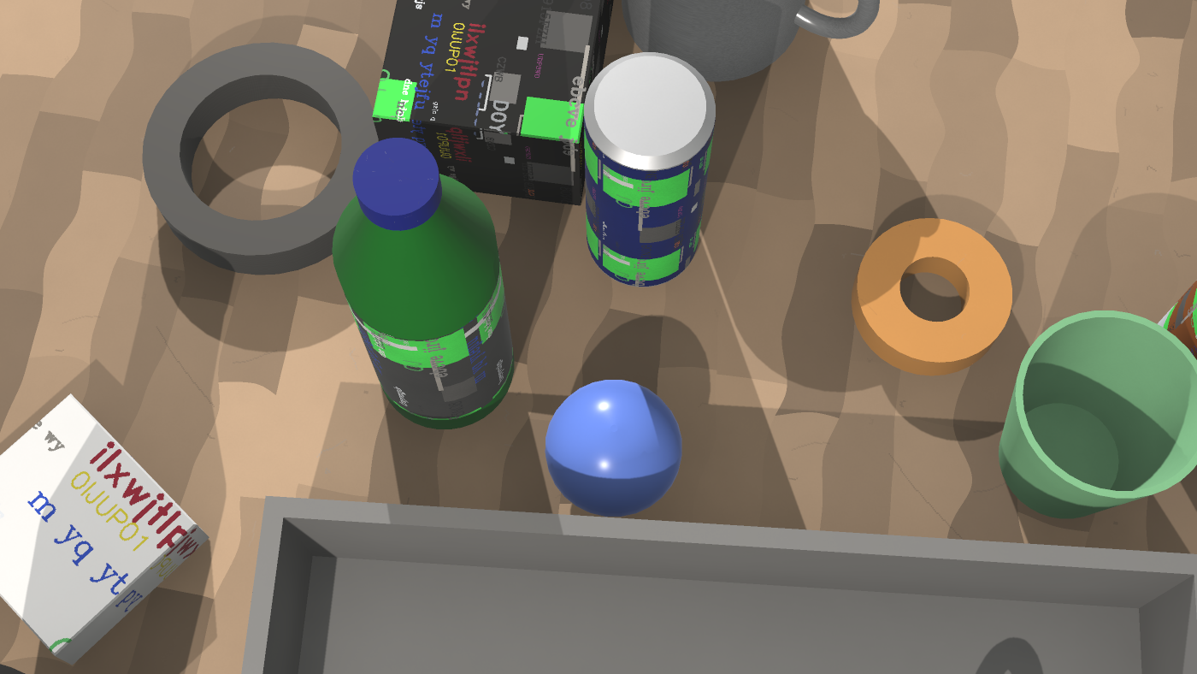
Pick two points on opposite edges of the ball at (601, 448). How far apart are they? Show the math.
Physical size ≈ 5.8 cm
Edge pixels: (545, 448), (681, 448)
Apparent size = 681 − 545 = 136 px
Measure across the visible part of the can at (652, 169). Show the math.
Physical size ≈ 5.1 cm
Edge pixels: (585, 169), (708, 169)
Apparent size = 708 − 585 = 123 px
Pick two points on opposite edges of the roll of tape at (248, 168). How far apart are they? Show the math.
Physical size ≈ 11.4 cm
Edge pixels: (210, 262), (298, 46)
Apparent size = √((298 − 210)² + (262 − 46)²) = 233 px
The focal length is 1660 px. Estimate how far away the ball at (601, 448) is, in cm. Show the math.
Distance = focal length × physical size ÷ apparent size = 1660 × 5.8 ÷ 136 = 70.8 cm
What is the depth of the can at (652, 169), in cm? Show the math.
Distance = focal length × physical size ÷ apparent size = 1660 × 5.1 ÷ 123 = 68.8 cm
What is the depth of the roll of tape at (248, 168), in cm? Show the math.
Distance = focal length × physical size ÷ apparent size = 1660 × 11.4 ÷ 233 = 81.2 cm
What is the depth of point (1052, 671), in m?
0.72
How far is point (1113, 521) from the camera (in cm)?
74.2
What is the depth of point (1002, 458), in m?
0.74
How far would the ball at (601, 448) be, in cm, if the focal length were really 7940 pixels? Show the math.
Distance = focal length × physical size ÷ apparent size = 7940 × 5.8 ÷ 136 = 338.6 cm
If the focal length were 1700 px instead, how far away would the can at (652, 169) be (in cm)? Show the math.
Distance = focal length × physical size ÷ apparent size = 1700 × 5.1 ÷ 123 = 70.5 cm
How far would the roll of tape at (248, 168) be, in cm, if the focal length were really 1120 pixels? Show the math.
Distance = focal length × physical size ÷ apparent size = 1120 × 11.4 ÷ 233 = 54.8 cm
